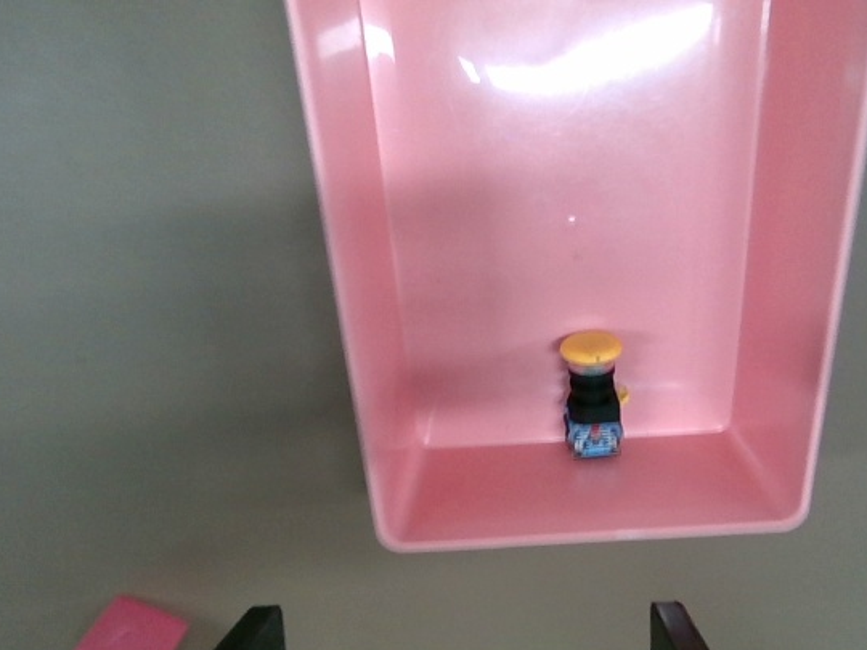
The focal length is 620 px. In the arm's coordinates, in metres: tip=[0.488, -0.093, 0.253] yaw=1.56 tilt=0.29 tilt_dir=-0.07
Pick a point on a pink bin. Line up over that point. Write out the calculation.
Pink bin: pixel (546, 169)
Going straight down, the gripper lands at: (494, 320)
Error right in the image ≈ 0.033 m
Error up in the image ≈ 0.093 m
Image right, in the arm's axes = (cos(yaw), sin(yaw)) = (cos(1.56), sin(1.56)) = (0.011, 1.000)
Image up, in the arm's axes = (-sin(yaw), cos(yaw)) = (-1.000, 0.011)
Move = error right × image right + error up × image up = 0.033 × (0.011, 1.000) + 0.093 × (-1.000, 0.011) = (-0.093, 0.034) m
New position = tip + move = (0.488, -0.093) + (-0.093, 0.034) = (0.395, -0.059) m
Length of the move = √((-0.093)² + 0.034²) = 0.099 m
Already lined up (within 0.02 m)? 0.099 ≥ 0.02, so no
